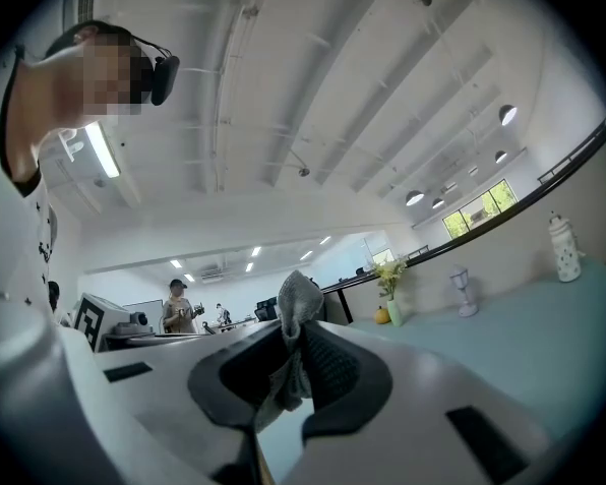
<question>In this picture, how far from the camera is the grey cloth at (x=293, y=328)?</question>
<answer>0.09m.</answer>
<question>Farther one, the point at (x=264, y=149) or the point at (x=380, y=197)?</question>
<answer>The point at (x=380, y=197).</answer>
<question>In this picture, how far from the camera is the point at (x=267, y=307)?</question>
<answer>3.05m.</answer>
